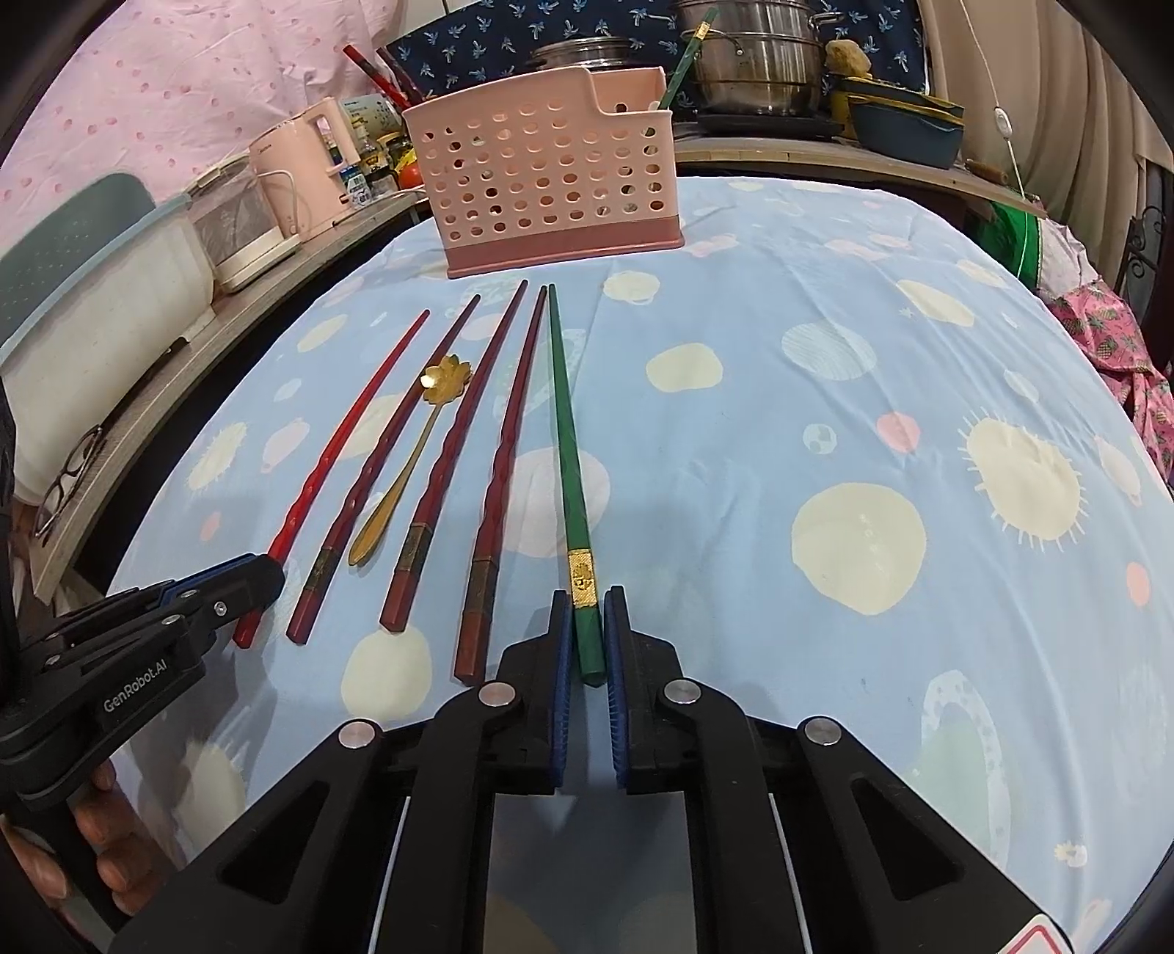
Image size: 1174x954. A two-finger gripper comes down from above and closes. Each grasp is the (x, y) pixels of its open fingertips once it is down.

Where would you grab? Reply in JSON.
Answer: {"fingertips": [[387, 406], [513, 354]]}

